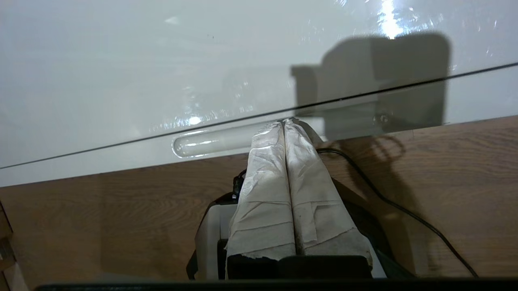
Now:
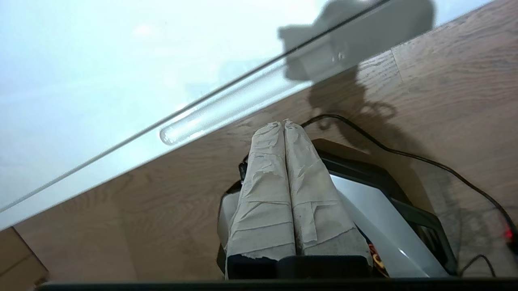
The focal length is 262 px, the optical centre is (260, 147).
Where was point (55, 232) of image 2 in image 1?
[32, 195]
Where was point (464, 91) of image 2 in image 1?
[471, 161]
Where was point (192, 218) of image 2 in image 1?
[173, 216]
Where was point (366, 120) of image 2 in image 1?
[369, 164]
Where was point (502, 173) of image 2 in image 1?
[491, 251]
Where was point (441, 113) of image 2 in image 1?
[444, 177]
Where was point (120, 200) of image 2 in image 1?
[106, 180]
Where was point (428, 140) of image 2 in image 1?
[425, 200]
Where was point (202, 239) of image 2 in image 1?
[177, 240]
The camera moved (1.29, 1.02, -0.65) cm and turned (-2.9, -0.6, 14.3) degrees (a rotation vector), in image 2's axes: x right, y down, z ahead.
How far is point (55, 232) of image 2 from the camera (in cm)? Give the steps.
Match in image 1: (32, 195)
Lens distortion: small
Corrected for the turn = (32, 195) rotated by (2.9, 0.6, -14.3) degrees = (57, 234)
Disparity in x = 57 - 55 = 2 px, too small to triangulate
Depth ≈ 148.7 cm
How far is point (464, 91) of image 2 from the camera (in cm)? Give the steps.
Match in image 1: (471, 161)
Lens distortion: small
Corrected for the turn = (471, 161) rotated by (2.9, 0.6, -14.3) degrees = (472, 94)
Disparity in x = 472 - 464 = 8 px, too small to triangulate
Depth ≈ 64.3 cm
